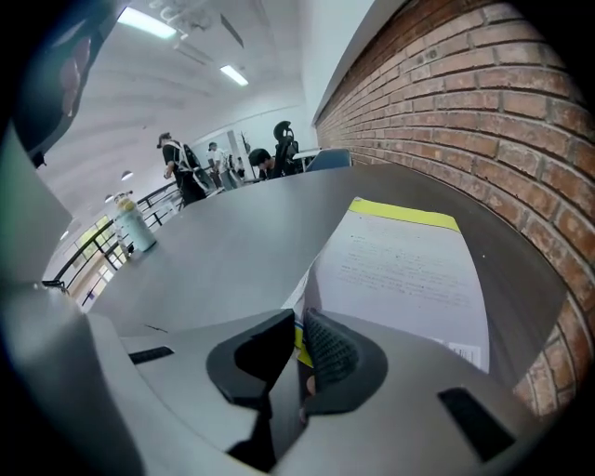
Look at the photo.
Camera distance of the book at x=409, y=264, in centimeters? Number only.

12.8

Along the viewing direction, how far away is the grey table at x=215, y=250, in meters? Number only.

0.235

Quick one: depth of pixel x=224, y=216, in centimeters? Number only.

36.7

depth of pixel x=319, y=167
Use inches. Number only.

40.8

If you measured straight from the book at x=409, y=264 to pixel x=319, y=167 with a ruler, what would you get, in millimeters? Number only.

1091

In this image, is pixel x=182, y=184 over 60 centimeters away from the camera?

yep

